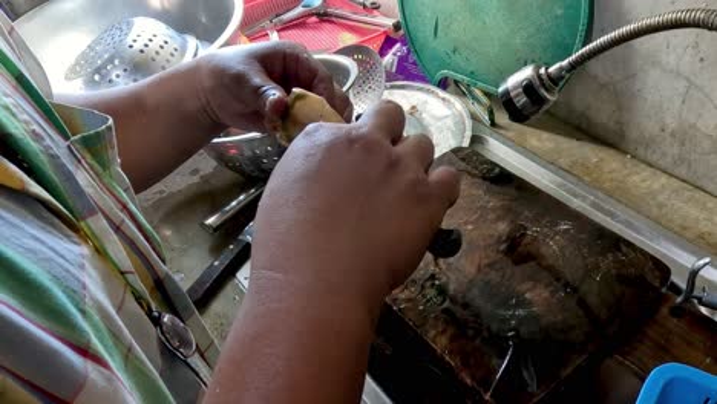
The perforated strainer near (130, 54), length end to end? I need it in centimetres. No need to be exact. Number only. 18
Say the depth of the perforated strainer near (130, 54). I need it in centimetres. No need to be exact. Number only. 110
